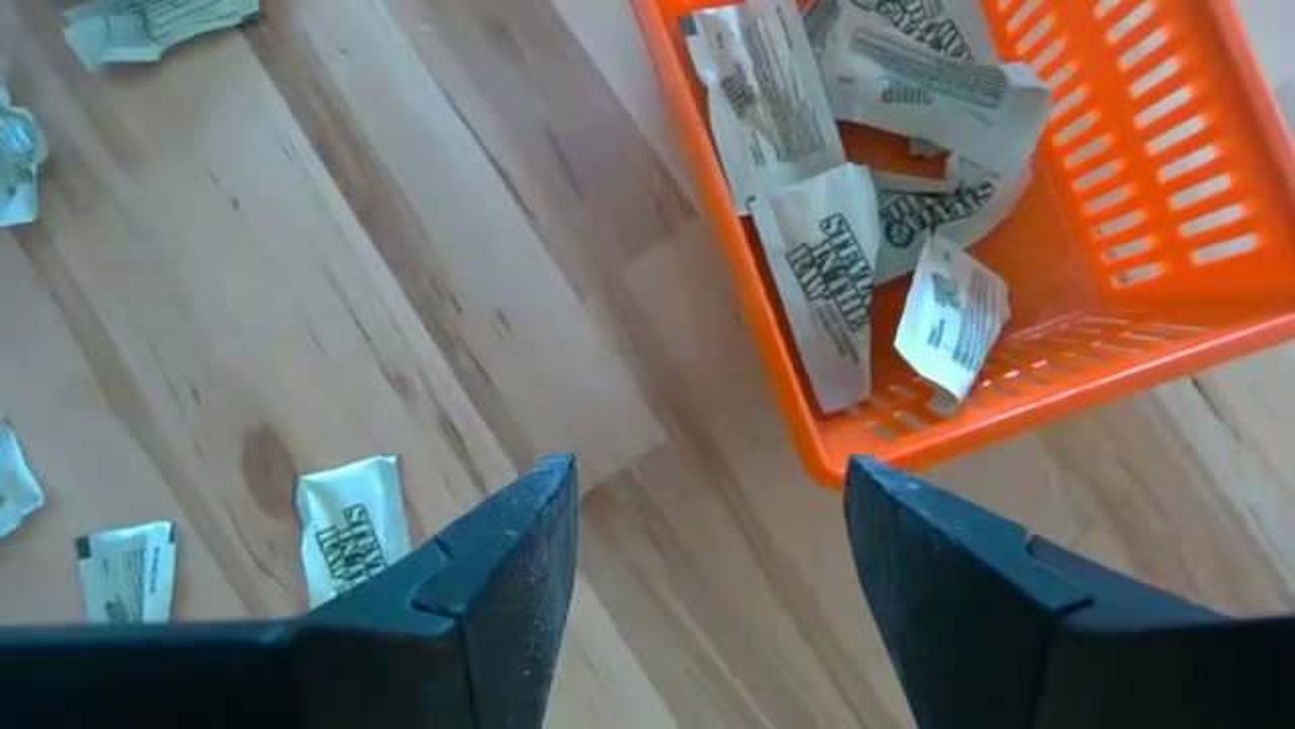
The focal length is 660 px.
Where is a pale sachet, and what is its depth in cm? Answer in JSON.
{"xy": [816, 219], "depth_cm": 17.8}
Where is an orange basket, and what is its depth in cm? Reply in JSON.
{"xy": [1140, 252], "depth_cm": 16.7}
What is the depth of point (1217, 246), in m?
0.15
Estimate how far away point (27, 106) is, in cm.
21.4
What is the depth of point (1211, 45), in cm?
13.5
